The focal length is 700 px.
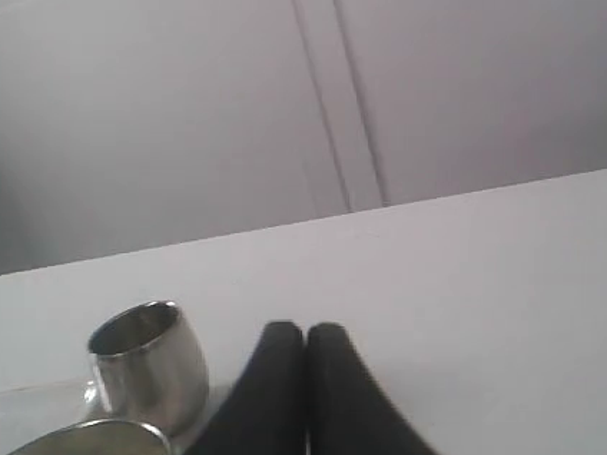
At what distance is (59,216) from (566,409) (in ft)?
3.663

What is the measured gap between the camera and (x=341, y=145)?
1.184m

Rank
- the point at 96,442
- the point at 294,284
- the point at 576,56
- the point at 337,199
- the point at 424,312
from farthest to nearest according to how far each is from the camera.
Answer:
the point at 337,199 > the point at 576,56 > the point at 294,284 > the point at 424,312 > the point at 96,442

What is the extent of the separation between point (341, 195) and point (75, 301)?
0.553 m

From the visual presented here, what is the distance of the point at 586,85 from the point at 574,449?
794 mm

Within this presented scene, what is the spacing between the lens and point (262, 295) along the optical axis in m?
0.681

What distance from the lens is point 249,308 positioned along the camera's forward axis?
0.663 metres

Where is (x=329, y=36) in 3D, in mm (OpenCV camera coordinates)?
(42, -303, 1101)

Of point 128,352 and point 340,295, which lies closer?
point 128,352

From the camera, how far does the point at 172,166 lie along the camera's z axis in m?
1.262

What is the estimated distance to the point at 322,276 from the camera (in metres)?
0.685

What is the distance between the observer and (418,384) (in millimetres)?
495

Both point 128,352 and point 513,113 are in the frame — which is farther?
point 513,113

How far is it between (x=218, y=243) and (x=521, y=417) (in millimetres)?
473

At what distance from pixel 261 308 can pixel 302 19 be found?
597mm

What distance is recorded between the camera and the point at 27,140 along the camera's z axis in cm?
129.2

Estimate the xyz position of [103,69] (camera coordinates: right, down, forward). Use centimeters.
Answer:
(-34.3, -27.2, 120.0)

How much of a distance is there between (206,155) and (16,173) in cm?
38.2

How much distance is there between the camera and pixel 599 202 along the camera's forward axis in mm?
674

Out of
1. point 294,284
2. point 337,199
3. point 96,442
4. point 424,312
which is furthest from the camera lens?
point 337,199

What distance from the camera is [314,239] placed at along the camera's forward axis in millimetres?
776

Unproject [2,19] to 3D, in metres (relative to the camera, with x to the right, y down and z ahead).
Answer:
(-0.516, -0.357, 1.192)
